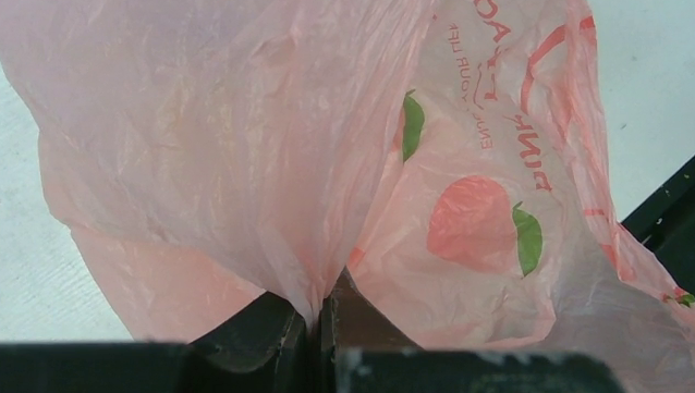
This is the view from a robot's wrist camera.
If I'm looking through this camera, how far away is the spot at (22,127) (cm)?
Around 28.3 cm.
Find the depth of the spot at (618,354). Give it in cm.
Around 31.5 cm.
Distance of the spot at (501,106) from the lens (cm)?
Around 29.8 cm.
What depth does the camera see the spot at (40,143) at (cm)?
Around 28.2 cm.
what is distance of the spot at (619,284) to the camera
Give it in cm.
Around 31.3 cm.
